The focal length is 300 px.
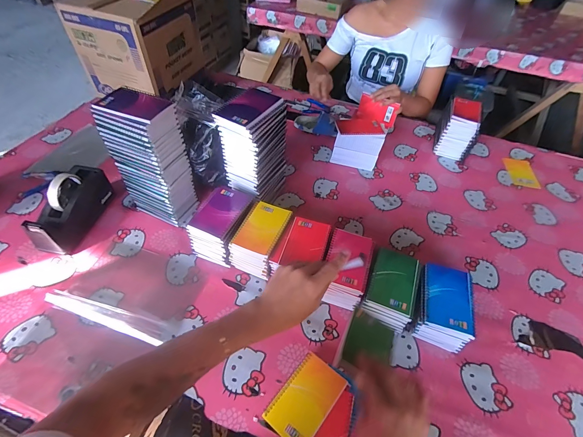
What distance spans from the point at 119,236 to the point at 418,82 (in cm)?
113.0

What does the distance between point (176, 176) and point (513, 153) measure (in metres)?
1.095

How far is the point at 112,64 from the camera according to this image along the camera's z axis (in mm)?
1035

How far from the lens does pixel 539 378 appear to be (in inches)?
22.51

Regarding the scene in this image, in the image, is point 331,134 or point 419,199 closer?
point 419,199

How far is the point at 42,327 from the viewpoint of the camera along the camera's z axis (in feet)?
1.920

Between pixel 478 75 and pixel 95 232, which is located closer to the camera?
pixel 95 232

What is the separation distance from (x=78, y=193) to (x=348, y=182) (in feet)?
2.284

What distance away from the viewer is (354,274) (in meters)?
0.592

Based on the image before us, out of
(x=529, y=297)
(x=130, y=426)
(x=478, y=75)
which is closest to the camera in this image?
(x=130, y=426)

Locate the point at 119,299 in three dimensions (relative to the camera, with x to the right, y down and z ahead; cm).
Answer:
(-36.2, 17.1, 63.5)

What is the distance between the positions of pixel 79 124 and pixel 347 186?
0.904 meters

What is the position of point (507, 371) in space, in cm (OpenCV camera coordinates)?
(41.2, 29.2, 57.4)

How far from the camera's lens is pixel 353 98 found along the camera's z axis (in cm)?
132.1

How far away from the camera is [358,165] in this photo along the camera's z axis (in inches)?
36.63

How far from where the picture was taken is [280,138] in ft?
2.300

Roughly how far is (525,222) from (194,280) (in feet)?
2.913

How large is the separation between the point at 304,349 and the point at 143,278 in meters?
0.377

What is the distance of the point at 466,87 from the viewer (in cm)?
219.1

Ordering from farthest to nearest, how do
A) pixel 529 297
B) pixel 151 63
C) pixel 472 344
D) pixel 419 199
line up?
pixel 151 63 → pixel 419 199 → pixel 529 297 → pixel 472 344

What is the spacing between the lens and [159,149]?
0.602 m

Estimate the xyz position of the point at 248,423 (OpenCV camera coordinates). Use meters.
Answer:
(-0.071, 0.340, 0.500)

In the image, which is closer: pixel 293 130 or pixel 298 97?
pixel 293 130
